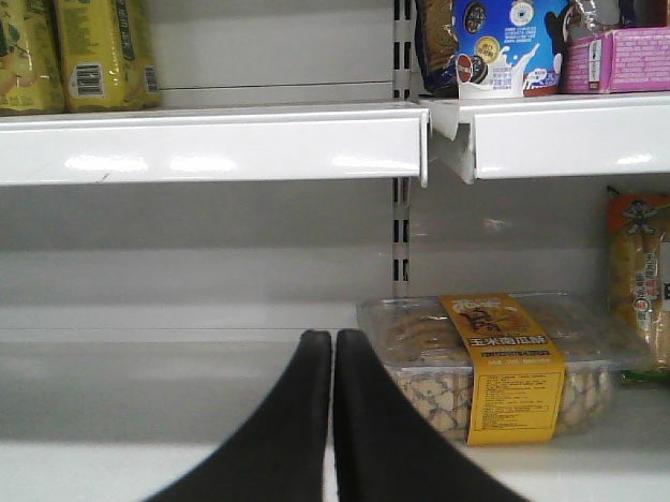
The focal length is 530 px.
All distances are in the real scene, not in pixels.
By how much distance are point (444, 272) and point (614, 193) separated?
0.656ft

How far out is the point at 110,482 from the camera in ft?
1.487

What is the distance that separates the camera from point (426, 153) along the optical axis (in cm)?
25.9

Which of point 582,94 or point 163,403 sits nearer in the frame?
point 582,94

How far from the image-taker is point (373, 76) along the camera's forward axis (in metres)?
0.572

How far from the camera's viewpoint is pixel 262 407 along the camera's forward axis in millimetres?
85

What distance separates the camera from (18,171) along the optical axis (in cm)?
28.6

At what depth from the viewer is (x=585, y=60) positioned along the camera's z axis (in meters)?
0.327

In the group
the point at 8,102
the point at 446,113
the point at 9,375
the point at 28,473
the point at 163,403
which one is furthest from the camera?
the point at 9,375

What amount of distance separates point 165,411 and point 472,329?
0.315 metres

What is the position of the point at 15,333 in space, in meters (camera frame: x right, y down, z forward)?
(-0.427, 0.110, 0.725)

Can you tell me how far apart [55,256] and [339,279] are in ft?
1.199

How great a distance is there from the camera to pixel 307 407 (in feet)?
0.278

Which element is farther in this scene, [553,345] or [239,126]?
[553,345]

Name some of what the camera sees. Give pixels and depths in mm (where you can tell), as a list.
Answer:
- pink box (624,59): 298 mm
- clear snack box (495,366)

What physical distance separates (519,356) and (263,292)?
0.329m

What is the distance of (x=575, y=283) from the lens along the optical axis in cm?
61.6

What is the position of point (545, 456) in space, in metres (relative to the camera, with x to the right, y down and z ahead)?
(0.175, 0.171, 0.451)
